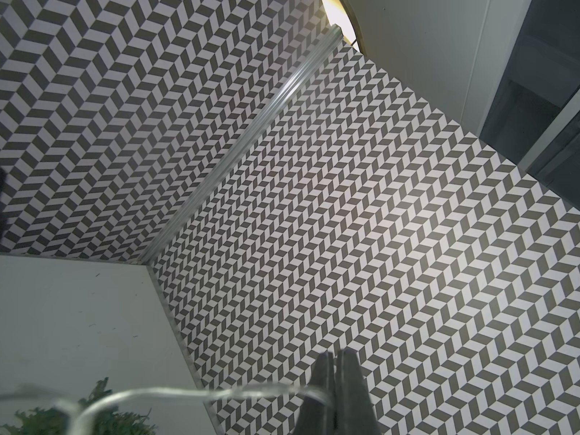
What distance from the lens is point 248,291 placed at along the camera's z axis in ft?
2.265

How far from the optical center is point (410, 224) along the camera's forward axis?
1.789 ft

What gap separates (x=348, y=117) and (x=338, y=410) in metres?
0.705

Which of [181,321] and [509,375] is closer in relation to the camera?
[509,375]

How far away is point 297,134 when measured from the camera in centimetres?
73.8

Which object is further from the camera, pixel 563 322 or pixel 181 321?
pixel 181 321

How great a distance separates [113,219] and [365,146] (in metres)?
0.742

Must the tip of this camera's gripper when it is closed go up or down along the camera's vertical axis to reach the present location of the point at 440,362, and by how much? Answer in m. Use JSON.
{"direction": "down", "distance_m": 0.218}

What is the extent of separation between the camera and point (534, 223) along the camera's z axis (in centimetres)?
44.4

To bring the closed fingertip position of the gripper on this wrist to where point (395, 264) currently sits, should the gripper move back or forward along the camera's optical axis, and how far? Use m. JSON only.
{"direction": "forward", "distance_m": 0.445}

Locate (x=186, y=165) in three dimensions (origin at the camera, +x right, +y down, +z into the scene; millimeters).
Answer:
(-313, -147, 776)

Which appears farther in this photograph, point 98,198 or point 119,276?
point 119,276

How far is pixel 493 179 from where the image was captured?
495 mm

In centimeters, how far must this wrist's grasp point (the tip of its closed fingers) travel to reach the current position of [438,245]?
52.4

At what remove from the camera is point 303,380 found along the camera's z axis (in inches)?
22.32

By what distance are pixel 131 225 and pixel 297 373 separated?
0.640 metres

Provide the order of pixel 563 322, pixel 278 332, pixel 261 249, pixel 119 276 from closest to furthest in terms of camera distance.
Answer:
pixel 563 322
pixel 278 332
pixel 261 249
pixel 119 276

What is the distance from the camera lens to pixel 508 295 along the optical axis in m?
0.436

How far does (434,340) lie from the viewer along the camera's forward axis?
0.474m

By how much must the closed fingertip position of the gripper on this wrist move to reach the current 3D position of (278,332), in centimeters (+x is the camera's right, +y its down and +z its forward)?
(-3.6, 22.3, 53.0)

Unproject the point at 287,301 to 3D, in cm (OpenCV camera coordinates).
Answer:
(-0.4, 20.2, 63.2)

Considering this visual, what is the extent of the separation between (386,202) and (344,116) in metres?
0.267

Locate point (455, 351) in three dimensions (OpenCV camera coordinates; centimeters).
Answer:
(32.8, 24.6, 45.4)

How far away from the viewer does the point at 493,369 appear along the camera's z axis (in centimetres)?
42.2

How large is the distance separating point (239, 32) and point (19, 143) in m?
0.513

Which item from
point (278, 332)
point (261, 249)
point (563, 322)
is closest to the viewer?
point (563, 322)

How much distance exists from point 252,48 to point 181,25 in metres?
0.185
